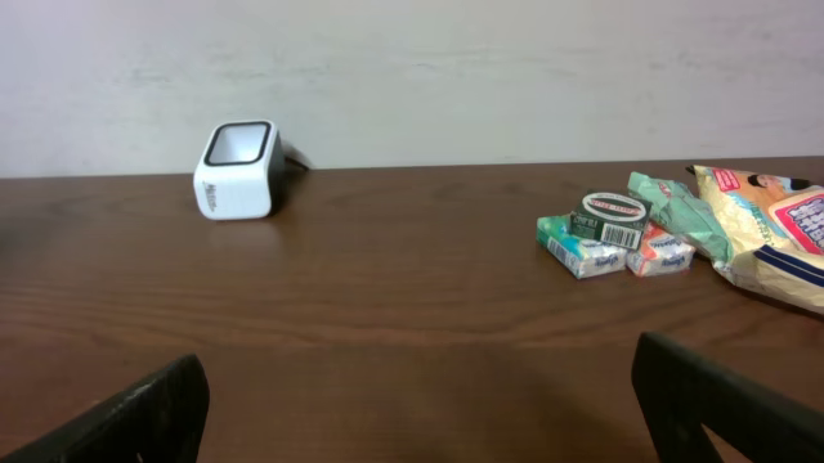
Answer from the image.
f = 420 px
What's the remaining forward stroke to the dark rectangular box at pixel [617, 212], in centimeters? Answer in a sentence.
The fingertips would draw level with the dark rectangular box at pixel [617, 212] after a forward move of 28.1 cm.
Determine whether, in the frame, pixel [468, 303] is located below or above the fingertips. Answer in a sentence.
In the frame, pixel [468, 303] is above the fingertips.
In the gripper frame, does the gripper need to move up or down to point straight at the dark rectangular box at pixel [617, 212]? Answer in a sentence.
To aim directly at the dark rectangular box at pixel [617, 212], the end effector must shift, in its own frame, down.
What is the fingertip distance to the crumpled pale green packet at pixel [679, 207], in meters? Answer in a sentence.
The separation between the fingertips and the crumpled pale green packet at pixel [679, 207] measures 0.389 m.
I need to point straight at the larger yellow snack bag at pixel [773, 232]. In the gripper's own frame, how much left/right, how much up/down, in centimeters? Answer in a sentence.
The alignment correction needed for the larger yellow snack bag at pixel [773, 232] in the end effector's frame is 32.4 cm to the right and 8.4 cm down.
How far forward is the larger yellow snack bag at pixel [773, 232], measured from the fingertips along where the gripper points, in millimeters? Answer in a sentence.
Projected onto the approach axis, the distance from the fingertips to the larger yellow snack bag at pixel [773, 232] comes to 266 mm.
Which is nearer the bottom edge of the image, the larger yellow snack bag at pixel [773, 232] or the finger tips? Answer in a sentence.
The finger tips are closer to the bottom edge than the larger yellow snack bag at pixel [773, 232].
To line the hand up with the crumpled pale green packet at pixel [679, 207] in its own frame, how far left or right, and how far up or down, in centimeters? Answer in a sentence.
The alignment correction needed for the crumpled pale green packet at pixel [679, 207] in the tool frame is 25.0 cm to the right and 7.0 cm down.
